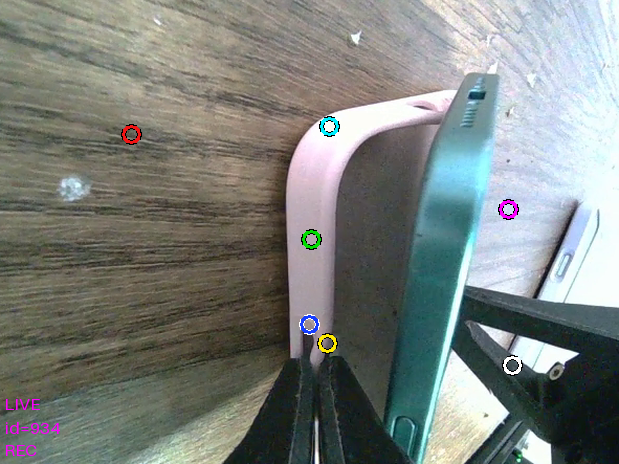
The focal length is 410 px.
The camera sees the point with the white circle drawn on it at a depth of 14.8cm.
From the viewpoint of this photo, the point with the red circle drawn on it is 5.8cm away.
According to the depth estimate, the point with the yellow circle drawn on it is 8.7cm from the camera.
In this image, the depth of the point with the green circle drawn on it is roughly 7.8cm.
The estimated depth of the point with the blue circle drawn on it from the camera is 8.6cm.
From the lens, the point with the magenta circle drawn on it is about 19.1cm away.
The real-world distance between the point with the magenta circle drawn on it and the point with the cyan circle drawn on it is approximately 14.3cm.
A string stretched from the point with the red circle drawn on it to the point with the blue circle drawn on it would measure 5.0cm.
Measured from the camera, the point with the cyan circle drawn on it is 8.0cm away.
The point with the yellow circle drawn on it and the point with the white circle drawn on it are 9.7cm apart.
